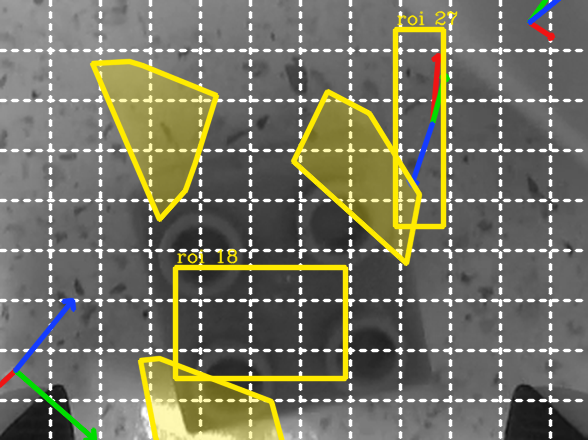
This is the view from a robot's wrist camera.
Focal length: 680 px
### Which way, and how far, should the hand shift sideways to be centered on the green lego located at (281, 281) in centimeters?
left by 0.1 cm

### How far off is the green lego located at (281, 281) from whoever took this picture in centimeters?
about 8.0 cm

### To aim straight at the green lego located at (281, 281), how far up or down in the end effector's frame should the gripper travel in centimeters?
up by 2.5 cm

